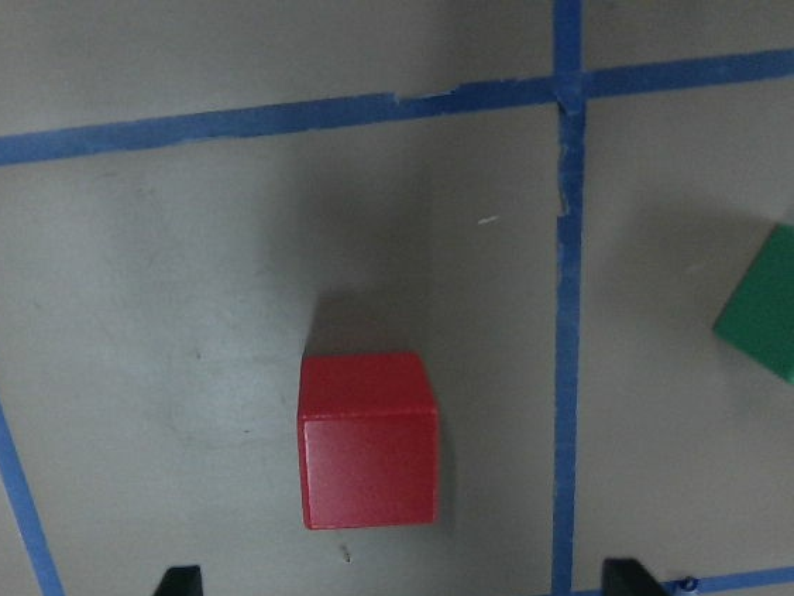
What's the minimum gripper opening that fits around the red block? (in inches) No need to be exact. 2 inches.
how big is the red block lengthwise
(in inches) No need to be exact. 3 inches.
